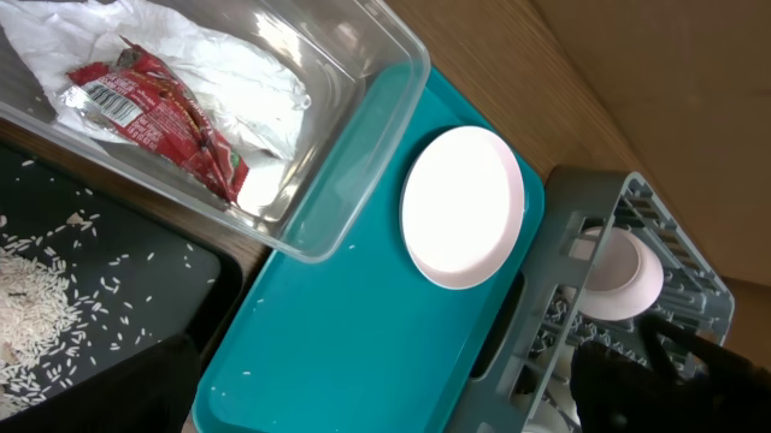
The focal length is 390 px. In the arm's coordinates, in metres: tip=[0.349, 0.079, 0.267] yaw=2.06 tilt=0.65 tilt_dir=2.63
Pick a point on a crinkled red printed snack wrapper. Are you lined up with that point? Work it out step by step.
Crinkled red printed snack wrapper: pixel (129, 94)
Going straight down, the gripper lands at: (210, 222)
Gap right in the picture ≈ -0.050 m
Gap up in the picture ≈ 0.090 m
Picture right, in the arm's axes = (cos(yaw), sin(yaw)) = (cos(2.06), sin(2.06)) = (-0.470, 0.883)
Picture up, in the arm's axes = (-sin(yaw), cos(yaw)) = (-0.883, -0.470)
Move = gap right × picture right + gap up × picture up = -0.050 × (-0.470, 0.883) + 0.090 × (-0.883, -0.470) = (-0.056, -0.086) m
New position = tip + move = (0.349, 0.079) + (-0.056, -0.086) = (0.293, -0.007) m
Distance to move = √((-0.056)² + (-0.086)²) = 0.103 m
Lined up (within 0.02 m)? 0.103 ≥ 0.02, so no
